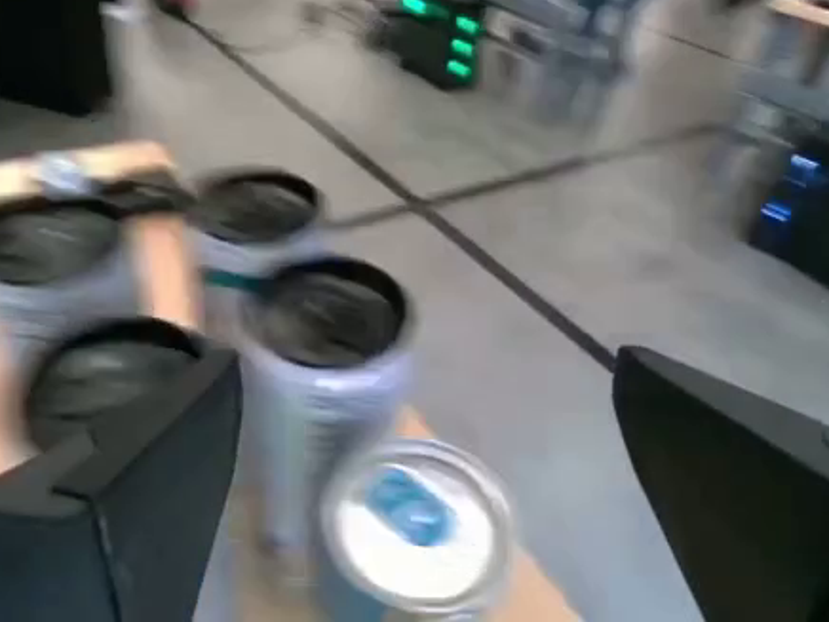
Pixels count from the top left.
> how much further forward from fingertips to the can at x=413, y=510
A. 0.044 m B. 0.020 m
A
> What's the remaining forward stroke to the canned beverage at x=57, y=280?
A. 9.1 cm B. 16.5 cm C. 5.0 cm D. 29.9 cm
A
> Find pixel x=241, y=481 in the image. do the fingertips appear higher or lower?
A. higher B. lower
A
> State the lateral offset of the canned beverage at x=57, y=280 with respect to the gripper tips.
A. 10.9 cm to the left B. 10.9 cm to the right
A
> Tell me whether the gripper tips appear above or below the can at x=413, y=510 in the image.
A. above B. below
A
